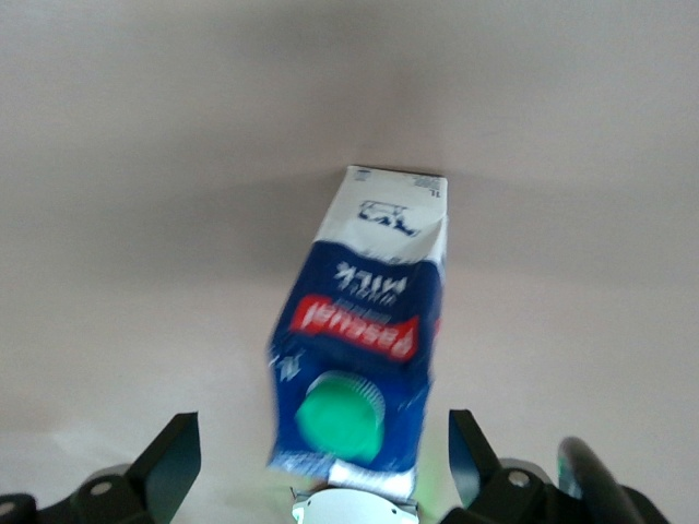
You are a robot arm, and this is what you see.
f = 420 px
Can you see whether the spot at (71, 18) or the spot at (16, 152) is farther from the camera? the spot at (16, 152)
Can you see whether the spot at (620, 200) or the spot at (588, 337) is farther from the camera? the spot at (588, 337)
Can you see whether the spot at (240, 140) or the spot at (353, 452) is farther from the camera? the spot at (240, 140)
What's the z-distance of the spot at (388, 407) from the camera? Round it. ~17 cm
In the actual world, the spot at (16, 152) is how far from the spot at (588, 337)? Round it. ~53 cm
